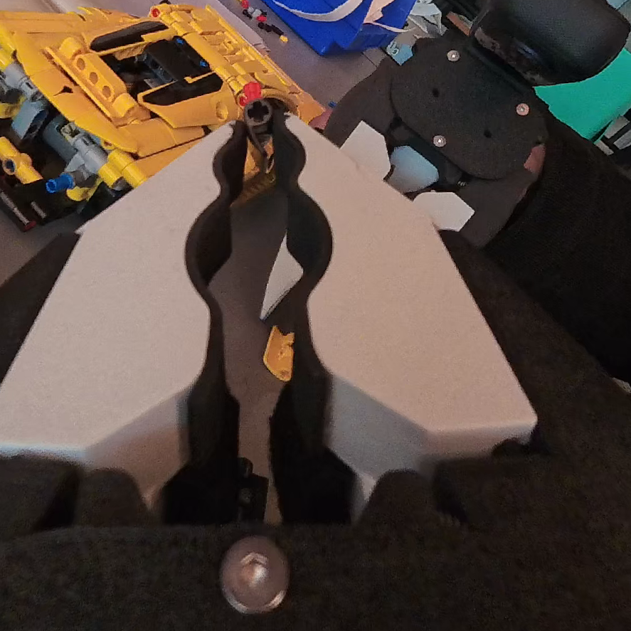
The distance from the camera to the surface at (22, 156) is 20.9 centimetres.
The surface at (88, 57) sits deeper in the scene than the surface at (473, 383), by 12.2 centimetres.
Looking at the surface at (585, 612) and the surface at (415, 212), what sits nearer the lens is the surface at (585, 612).
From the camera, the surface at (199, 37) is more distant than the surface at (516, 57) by 3.7 centimetres.
